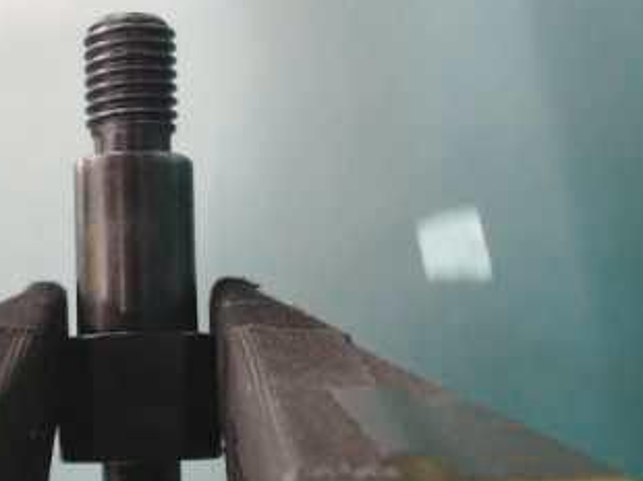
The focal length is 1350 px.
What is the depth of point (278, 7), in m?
0.275
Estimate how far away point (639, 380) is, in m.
0.219
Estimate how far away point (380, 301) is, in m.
0.234
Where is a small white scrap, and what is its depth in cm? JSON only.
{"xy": [455, 256], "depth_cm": 23.7}
